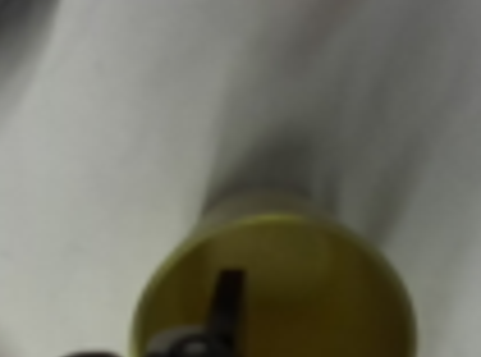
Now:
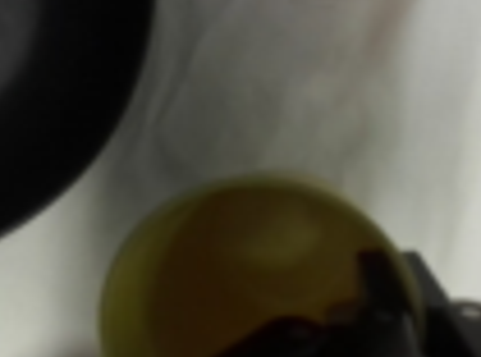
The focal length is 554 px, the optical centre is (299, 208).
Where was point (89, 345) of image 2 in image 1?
out of view
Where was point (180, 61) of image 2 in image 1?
[80, 14]
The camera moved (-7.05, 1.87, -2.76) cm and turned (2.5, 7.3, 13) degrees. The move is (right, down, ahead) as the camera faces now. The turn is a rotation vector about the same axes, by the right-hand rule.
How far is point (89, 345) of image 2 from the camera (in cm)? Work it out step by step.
Match in image 1: out of view, so can't triangulate
Depth by eye ≈ 22.7 cm
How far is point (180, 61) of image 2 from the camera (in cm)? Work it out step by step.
Match in image 1: (80, 14)
Lens distortion: small
With the camera's turn undone = (80, 14) rotated by (-2.5, -7.3, -13) degrees = (-41, 94)
Parallax in x = -41 − 180 = -221 px
Pixels from centre = -41 − 299 = -340 px
Depth = (focal length × move right − pixels from centre × move ahead) ÷ parallax = (554 × (-7.05) − (-340) × (-2.76)) ÷ (-221) = (-3905.7 − 938.4) ÷ (-221) = -4844.1 ÷ (-221) = 21.9 cm
